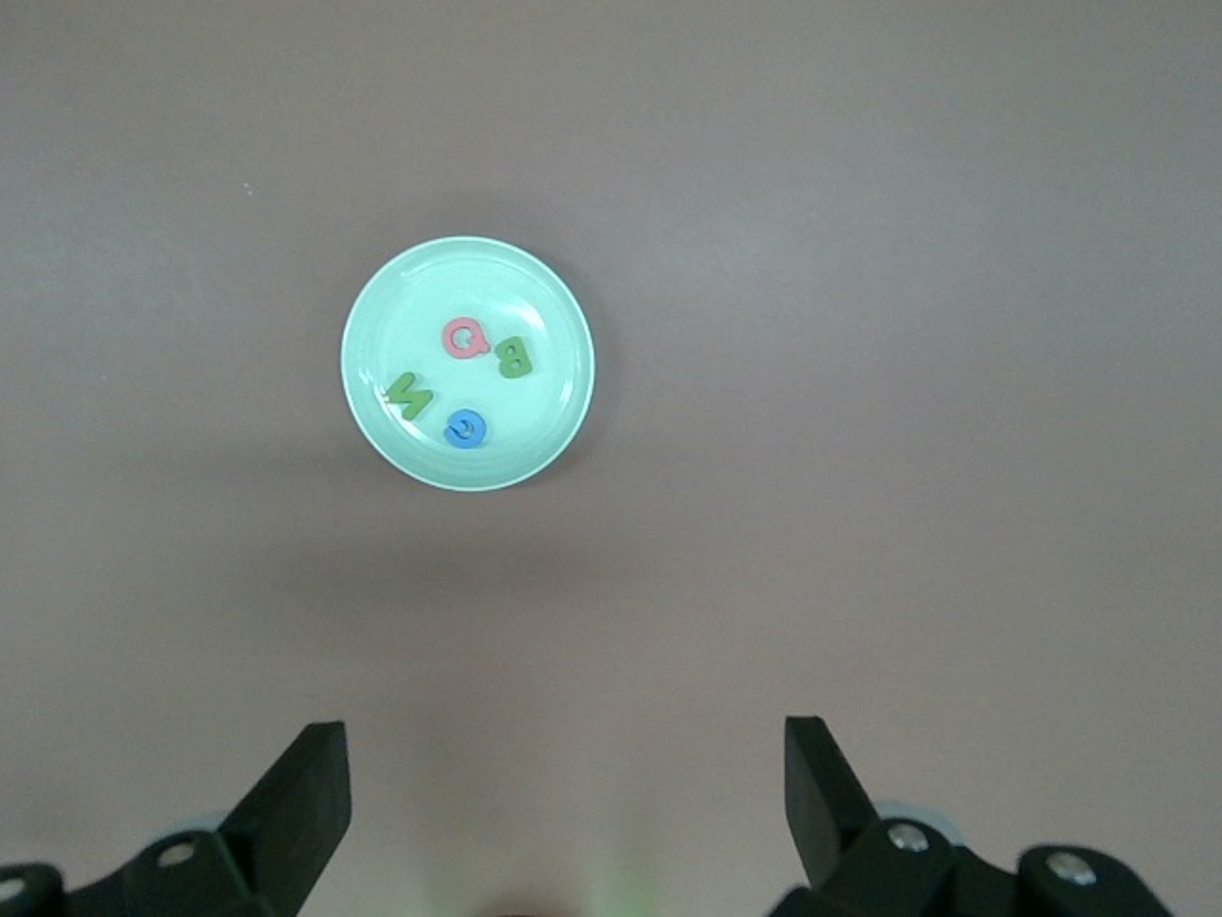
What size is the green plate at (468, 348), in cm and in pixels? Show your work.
Real size ≈ 19.7 cm
Edges: (468, 237), (468, 490)
Apparent size = 490 - 237 = 253 px
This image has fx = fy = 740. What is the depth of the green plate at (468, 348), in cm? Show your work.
Distance from the camera = focal length · real size / apparent size = 740 · 19.7 / 253 = 57.6 cm
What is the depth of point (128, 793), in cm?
66.8
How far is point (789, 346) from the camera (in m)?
0.599
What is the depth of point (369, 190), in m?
0.581
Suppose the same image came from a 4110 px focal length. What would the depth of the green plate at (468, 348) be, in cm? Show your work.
Distance from the camera = focal length · real size / apparent size = 4110 · 19.7 / 253 = 320.0 cm
